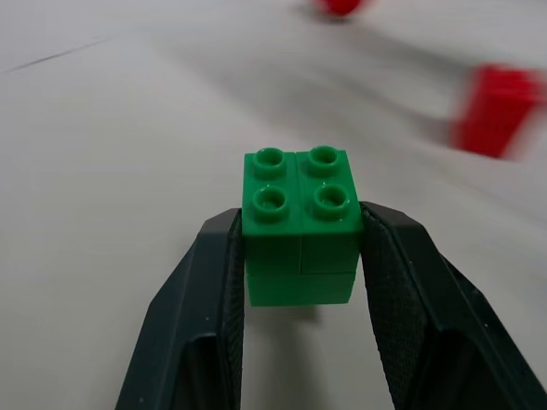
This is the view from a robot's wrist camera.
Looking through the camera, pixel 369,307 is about 3.6 inches away.
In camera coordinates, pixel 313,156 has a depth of 4.1 inches.
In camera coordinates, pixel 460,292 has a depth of 2.5 inches.
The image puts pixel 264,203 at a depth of 3.8 inches.
